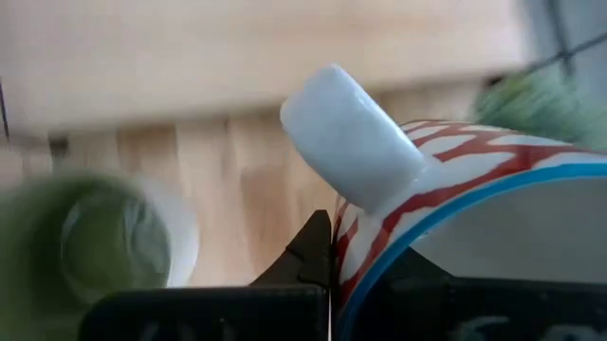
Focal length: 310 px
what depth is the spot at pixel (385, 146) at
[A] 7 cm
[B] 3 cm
[A]
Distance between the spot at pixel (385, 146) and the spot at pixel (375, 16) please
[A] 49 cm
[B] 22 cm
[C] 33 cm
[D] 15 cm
[B]
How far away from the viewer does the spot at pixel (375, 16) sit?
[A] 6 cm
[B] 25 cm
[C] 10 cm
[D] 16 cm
[B]
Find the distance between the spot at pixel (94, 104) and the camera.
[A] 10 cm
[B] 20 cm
[B]
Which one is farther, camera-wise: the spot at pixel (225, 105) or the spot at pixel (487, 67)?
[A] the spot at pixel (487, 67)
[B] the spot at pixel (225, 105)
[A]
